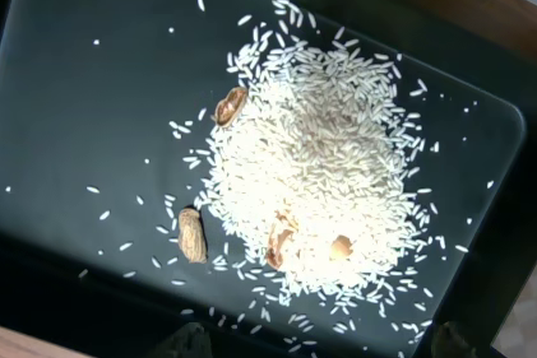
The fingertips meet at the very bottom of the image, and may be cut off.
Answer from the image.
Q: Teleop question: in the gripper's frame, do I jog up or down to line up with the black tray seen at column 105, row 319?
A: down
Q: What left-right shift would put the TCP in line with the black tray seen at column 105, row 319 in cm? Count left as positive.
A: +10.3
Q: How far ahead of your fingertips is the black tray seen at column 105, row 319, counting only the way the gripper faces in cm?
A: 8.2
